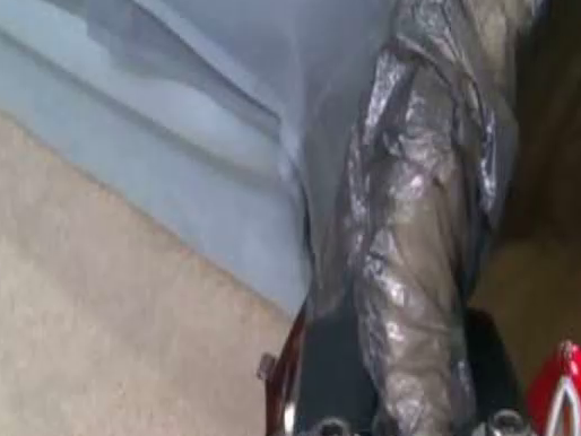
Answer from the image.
Prompt: How much further away from here is the surface at x=101, y=301 than the surface at x=278, y=154? (in inches) Roughly is fine. Tell me briefly.
Response: Just about 10 in.

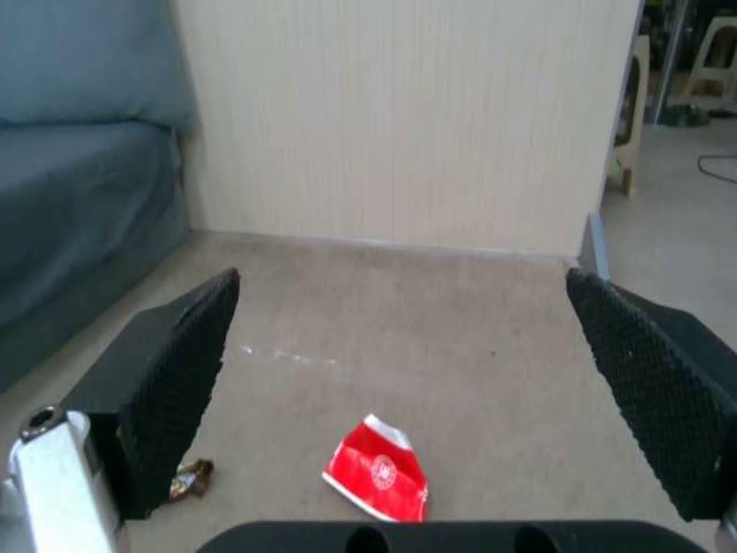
Prompt: How much further away from here is the surface at x=158, y=93 than the surface at x=528, y=336? (in inches) Roughly is fine. Tell me briefly.
Response: Just about 8 in.

